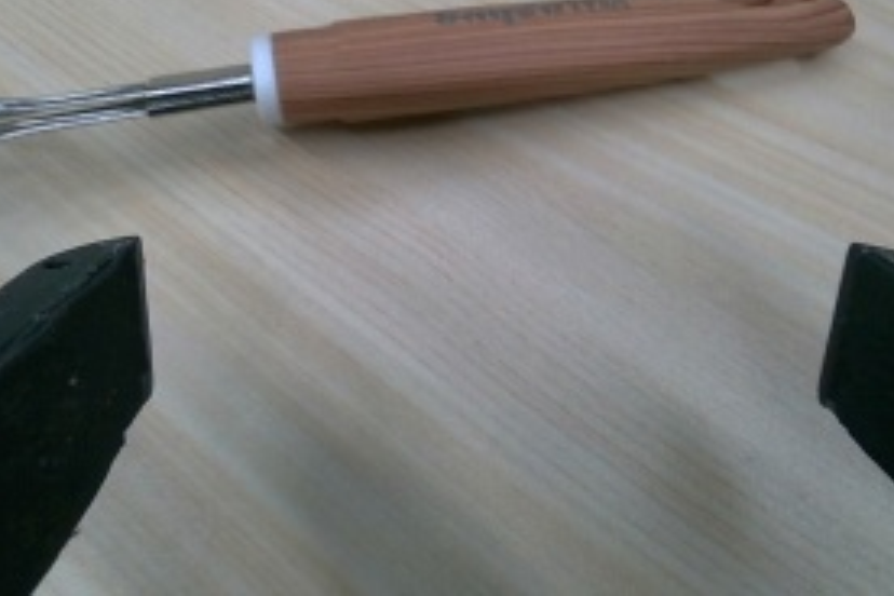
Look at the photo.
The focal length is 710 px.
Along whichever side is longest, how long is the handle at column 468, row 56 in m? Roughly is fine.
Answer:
About 0.12 m.
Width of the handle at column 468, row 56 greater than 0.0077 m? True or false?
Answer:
True.
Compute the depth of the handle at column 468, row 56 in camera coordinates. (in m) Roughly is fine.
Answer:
About 0.13 m.
